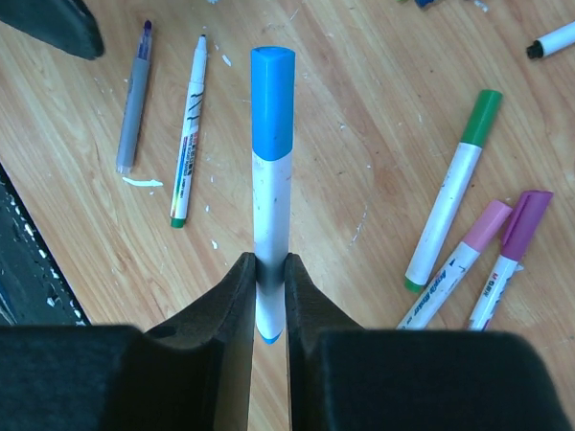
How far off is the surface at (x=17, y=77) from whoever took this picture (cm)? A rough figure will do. roughly 29 centimeters
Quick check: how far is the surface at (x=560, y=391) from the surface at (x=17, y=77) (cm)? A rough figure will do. roughly 44 centimeters
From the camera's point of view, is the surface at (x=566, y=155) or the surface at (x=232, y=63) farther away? the surface at (x=232, y=63)
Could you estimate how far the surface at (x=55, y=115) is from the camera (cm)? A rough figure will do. roughly 29 centimeters
